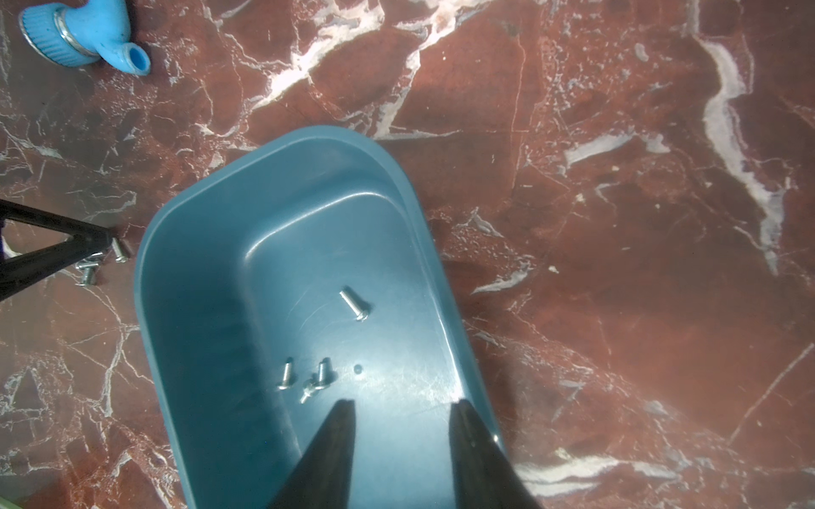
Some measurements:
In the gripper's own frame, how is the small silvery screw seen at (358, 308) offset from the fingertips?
1.2 inches left / 1.2 inches down / 3.6 inches forward
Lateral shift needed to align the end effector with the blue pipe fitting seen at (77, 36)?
9.9 inches left
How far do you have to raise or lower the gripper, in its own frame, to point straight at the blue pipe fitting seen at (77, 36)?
5.0 inches up
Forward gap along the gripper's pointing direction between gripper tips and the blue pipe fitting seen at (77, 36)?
Roughly 7.9 inches
